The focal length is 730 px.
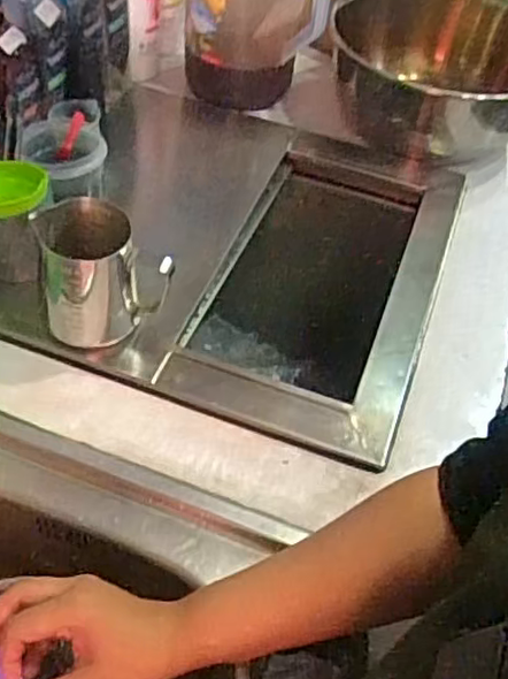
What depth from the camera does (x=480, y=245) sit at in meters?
0.820

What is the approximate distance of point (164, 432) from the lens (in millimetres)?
616

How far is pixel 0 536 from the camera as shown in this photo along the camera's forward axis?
64.1 centimetres

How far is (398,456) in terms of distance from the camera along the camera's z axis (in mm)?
619

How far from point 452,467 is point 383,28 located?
67.8 centimetres

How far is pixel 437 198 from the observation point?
2.800 feet

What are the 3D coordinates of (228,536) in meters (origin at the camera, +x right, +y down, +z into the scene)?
(-0.020, 0.152, 0.556)

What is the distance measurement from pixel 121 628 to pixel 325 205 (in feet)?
1.943

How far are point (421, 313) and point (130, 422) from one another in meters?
0.306

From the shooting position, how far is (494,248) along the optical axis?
2.705 feet

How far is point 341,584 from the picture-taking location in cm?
46.8

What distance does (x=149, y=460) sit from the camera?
595 mm

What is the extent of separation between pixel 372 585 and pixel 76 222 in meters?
0.372

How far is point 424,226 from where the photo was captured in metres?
0.818

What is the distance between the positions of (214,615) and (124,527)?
4.36 inches

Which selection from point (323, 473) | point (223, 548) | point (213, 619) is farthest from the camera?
point (323, 473)

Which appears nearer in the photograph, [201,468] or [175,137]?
[201,468]

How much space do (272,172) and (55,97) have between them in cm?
26.6

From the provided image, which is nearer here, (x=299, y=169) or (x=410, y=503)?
(x=410, y=503)

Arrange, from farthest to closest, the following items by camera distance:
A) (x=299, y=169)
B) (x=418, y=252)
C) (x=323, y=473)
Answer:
(x=299, y=169)
(x=418, y=252)
(x=323, y=473)

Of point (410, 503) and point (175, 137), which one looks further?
point (175, 137)

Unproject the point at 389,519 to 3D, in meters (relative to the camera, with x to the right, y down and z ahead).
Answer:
(0.088, 0.118, 0.480)

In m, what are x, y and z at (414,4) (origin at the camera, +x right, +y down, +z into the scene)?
(0.207, -0.433, 0.975)
